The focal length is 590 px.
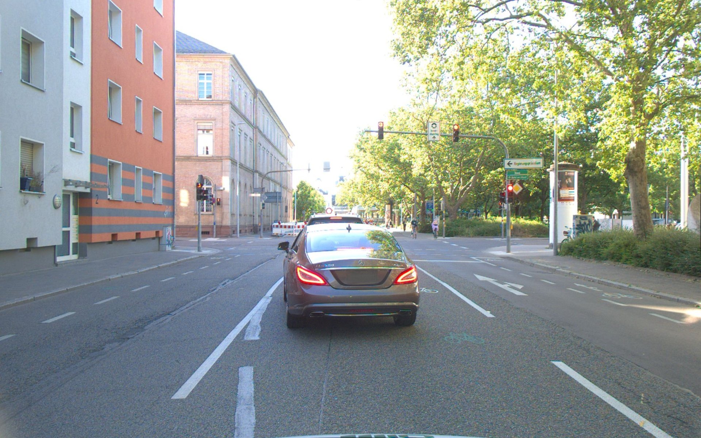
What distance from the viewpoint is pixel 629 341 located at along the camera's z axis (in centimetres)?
769

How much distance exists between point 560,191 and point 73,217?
2246 centimetres

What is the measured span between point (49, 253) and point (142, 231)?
24.4ft

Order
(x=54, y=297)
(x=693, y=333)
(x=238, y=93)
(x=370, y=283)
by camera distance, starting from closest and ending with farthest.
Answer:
(x=370, y=283), (x=693, y=333), (x=54, y=297), (x=238, y=93)

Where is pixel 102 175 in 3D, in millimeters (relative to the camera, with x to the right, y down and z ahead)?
(-8795, -1331, 20418)

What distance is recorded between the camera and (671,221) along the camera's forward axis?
64.2 feet

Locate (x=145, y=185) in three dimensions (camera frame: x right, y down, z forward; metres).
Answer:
(-8.91, -1.21, 24.85)

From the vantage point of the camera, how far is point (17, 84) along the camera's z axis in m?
15.1

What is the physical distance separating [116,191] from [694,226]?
762 inches

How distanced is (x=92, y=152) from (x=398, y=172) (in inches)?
2023

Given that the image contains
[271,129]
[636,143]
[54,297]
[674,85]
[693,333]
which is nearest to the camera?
[693,333]

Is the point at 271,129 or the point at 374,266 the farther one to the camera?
the point at 271,129

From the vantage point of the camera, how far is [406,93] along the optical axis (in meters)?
49.3

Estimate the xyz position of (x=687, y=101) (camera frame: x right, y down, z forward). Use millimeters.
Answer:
(10876, -3579, 19376)

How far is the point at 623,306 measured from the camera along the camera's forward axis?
36.5 feet

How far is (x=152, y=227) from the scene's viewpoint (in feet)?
84.4

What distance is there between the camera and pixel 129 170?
23.1 metres

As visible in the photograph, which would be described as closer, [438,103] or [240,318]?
[240,318]

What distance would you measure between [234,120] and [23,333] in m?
41.1

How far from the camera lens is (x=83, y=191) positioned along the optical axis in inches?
750

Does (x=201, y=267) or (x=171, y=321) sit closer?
(x=171, y=321)

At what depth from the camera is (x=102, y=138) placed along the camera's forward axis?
20.5 meters

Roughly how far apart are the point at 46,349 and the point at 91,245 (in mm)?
13753
